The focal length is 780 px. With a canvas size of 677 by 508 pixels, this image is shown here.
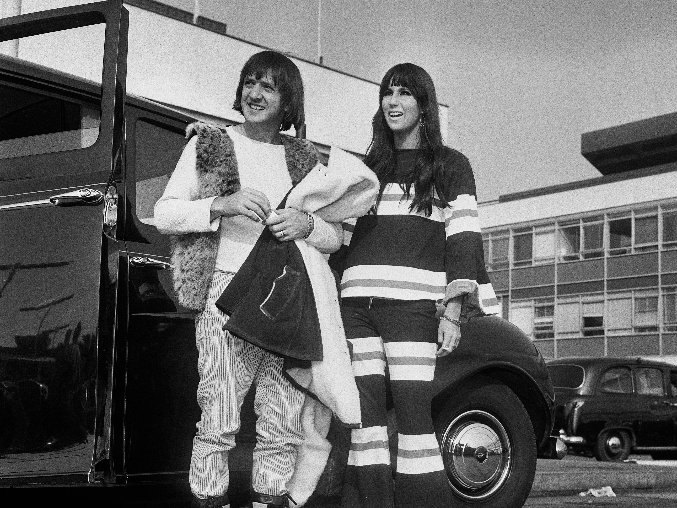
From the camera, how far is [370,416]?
9.80 ft

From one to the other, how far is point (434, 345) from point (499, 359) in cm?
71

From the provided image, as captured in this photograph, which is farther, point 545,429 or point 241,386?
point 545,429

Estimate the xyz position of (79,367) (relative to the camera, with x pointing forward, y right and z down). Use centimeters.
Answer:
(275, -91, 40)

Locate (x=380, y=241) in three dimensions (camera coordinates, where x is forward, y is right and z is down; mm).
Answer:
(3059, 165, -48)

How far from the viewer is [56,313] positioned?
2.76m

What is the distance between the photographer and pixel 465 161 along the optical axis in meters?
3.15

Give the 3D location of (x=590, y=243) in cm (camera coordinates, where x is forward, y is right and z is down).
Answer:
(3431, 1104, -44)

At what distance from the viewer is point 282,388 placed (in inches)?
111

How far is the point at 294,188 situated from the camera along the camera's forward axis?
9.27 ft

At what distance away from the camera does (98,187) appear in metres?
2.89

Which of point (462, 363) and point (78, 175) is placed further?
point (462, 363)

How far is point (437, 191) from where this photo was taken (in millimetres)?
3066

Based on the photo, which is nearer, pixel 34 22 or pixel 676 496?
pixel 34 22

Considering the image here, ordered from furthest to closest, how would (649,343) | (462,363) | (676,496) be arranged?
(649,343)
(676,496)
(462,363)

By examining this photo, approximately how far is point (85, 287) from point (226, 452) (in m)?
0.77

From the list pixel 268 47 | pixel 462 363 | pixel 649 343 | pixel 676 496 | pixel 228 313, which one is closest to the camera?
pixel 228 313

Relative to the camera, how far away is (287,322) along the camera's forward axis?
2672 millimetres

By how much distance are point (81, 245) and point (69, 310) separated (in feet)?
0.77

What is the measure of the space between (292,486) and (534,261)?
115 ft

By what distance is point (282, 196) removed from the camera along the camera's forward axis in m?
2.92

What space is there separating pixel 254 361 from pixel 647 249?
3281 cm

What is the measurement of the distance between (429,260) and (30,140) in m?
1.64
